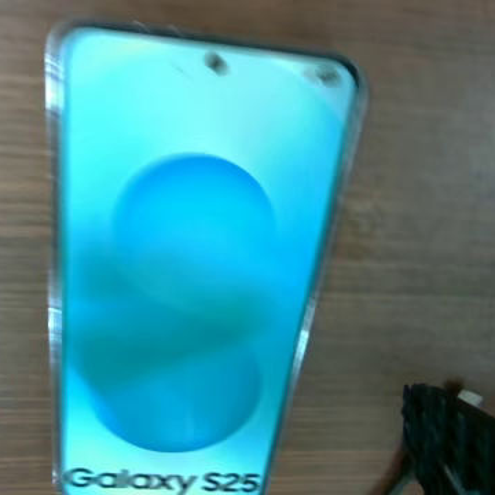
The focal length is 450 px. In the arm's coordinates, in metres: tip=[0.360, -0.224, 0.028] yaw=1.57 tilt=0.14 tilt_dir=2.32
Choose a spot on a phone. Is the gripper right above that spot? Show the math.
Phone: at (202, 131)
Spot straight below the gripper: (190, 329)
Offset right in the image: about 0.002 m
Offset up in the image: about 0.054 m
Image right, in the arm's axes = (cos(yaw), sin(yaw)) = (cos(1.57), sin(1.57)) = (0.001, 1.000)
Image up, in the arm's axes = (-sin(yaw), cos(yaw)) = (-1.000, 0.001)
Move = offset right * image right + offset up * image up = 0.002 * (0.001, 1.000) + 0.054 * (-1.000, 0.001) = (-0.054, 0.002) m
Target = tip + move = (0.360, -0.224) + (-0.054, 0.002) = (0.306, -0.222) m
Distance to move = sqrt((-0.054)^2 + 0.002^2) = 0.054 m
Lined up (within 0.02 m)? 0.054 >= 0.02, so no
